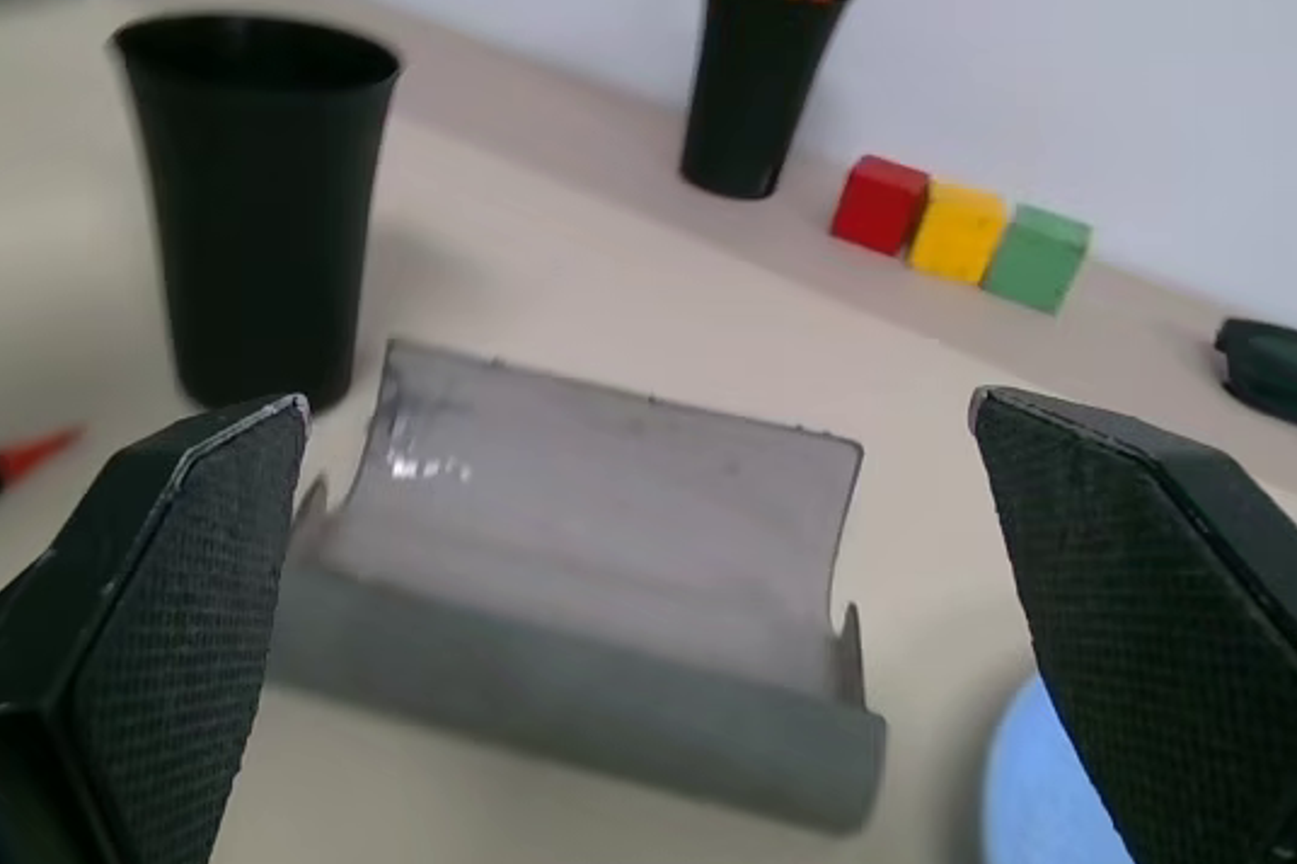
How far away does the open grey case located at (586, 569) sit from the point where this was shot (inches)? 10.7 inches
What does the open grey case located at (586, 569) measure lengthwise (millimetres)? 159 millimetres
